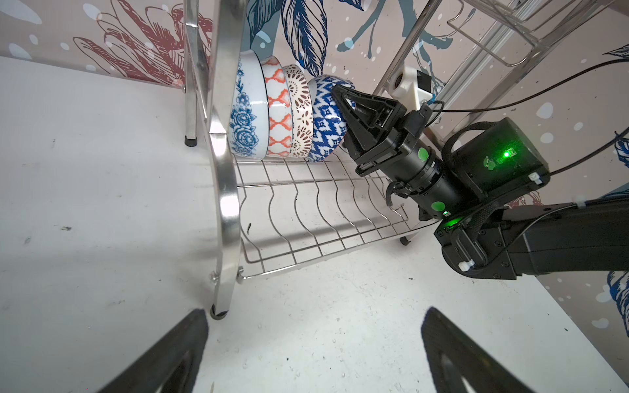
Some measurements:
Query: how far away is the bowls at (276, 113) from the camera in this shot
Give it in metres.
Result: 0.234 m.
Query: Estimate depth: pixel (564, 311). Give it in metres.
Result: Pixel (564, 311) sits about 0.469 m away.
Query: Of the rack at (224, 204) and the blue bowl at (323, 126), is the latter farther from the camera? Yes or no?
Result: yes
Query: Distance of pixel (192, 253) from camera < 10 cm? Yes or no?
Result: no
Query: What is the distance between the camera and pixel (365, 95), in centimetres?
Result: Depth: 26.4 cm.
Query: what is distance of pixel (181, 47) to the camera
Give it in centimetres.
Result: 39.2 cm or so.
